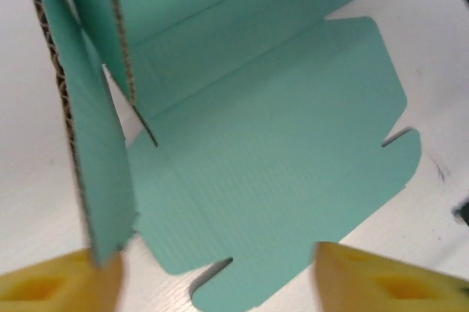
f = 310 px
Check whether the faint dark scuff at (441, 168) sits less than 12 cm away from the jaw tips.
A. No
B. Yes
A
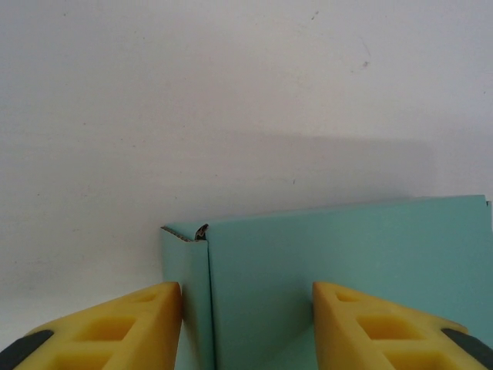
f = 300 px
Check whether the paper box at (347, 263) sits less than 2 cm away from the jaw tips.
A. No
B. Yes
A
